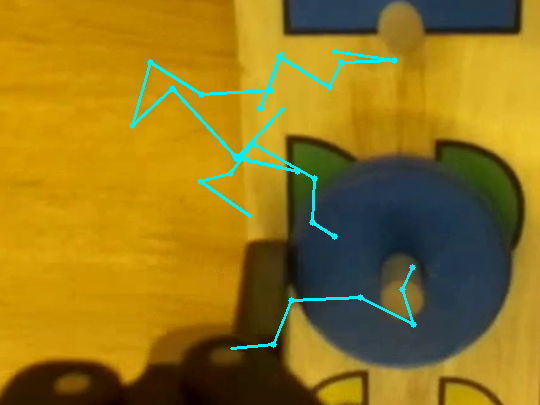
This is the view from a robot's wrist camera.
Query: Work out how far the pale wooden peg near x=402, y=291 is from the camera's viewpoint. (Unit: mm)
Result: 153 millimeters.
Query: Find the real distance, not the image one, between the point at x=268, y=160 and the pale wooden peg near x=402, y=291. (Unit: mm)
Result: 39 millimeters.
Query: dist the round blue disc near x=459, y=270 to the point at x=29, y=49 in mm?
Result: 89 millimeters.
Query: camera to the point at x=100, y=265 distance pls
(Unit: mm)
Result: 188 millimeters.
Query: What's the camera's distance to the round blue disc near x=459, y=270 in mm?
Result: 159 millimeters.
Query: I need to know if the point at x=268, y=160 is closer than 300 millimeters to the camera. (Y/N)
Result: Y.
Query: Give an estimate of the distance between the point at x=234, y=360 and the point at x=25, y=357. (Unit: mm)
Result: 90 millimeters.
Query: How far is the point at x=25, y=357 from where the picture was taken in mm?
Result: 196 millimeters.
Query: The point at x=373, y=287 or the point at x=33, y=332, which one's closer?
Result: The point at x=373, y=287.
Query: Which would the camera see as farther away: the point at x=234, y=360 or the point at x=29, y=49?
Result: The point at x=29, y=49.
